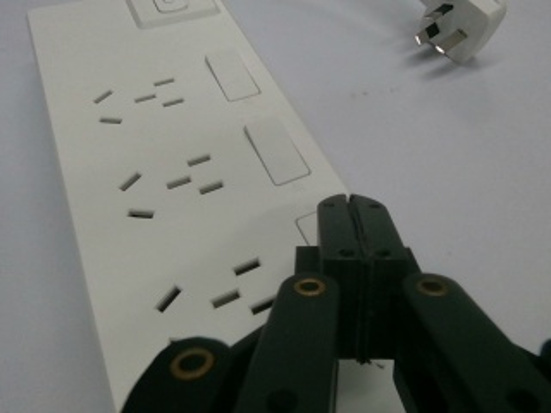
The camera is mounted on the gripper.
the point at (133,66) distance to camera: 15.9 centimetres
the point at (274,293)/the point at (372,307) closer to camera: The point at (372,307)
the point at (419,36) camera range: 19.6 centimetres
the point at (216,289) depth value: 10.8 centimetres
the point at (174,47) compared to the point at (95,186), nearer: The point at (95,186)
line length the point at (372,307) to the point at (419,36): 17.4 centimetres
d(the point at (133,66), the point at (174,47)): 2.0 centimetres
